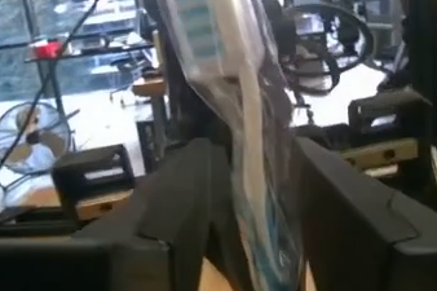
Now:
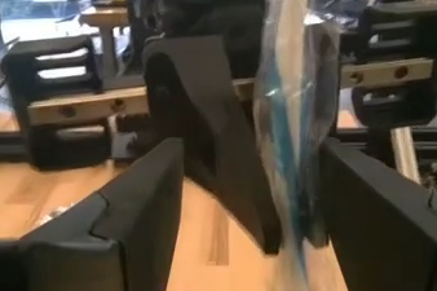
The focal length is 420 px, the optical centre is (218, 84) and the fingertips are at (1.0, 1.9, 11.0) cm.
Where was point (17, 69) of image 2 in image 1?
[64, 176]
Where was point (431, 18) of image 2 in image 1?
[409, 107]
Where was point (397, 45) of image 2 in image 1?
[385, 129]
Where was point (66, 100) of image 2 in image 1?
[105, 198]
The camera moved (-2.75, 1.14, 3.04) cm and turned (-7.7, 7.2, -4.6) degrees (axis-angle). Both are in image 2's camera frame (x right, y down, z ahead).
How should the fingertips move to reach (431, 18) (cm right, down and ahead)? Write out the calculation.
Same point in image 1: (409, 107)
Lens distortion: small
With the camera's turn undone = (409, 107) rotated by (7.7, -7.2, 4.6) degrees = (348, 63)
Parallax in x = 348 - 431 = -83 px
Pixels from centre = 348 - 218 = 130 px
Depth = (focal length × move right - pixels from centre × move ahead) / parallax = (420 × (-2.75) - 130 × 3.04) / (-83) = (-1155 - 395.2) / (-83) = -1550.2 / (-83) = 18.7 cm
Right of the camera = (x - centre x) × depth / focal length = (431 - 218) × 18.7 / 420 = 9.5 cm
Down from the camera = (y - centre y) × depth / focal length = (18 - 84) × 18.7 / 420 = -2.9 cm
From the fingertips = (right, down, depth) - fingertips = (9.5, -2.9, 18.7) - (1.0, 1.9, 11.0) = (8.5, -4.8, 7.7) cm
Between the fingers? no
